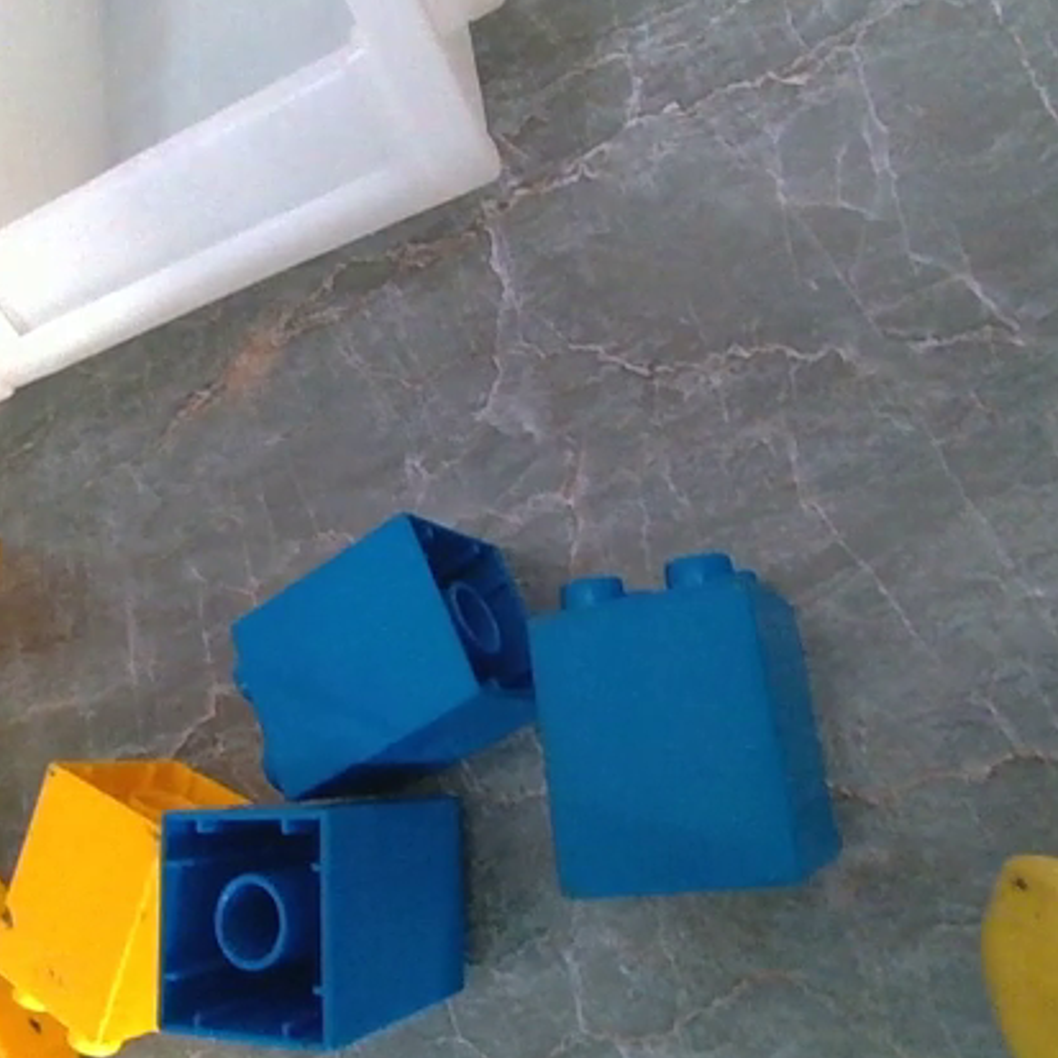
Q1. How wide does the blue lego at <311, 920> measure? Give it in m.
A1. 0.032 m

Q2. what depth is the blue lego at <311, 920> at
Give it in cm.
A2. 14.5 cm

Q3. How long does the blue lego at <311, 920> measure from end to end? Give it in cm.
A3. 4.7 cm

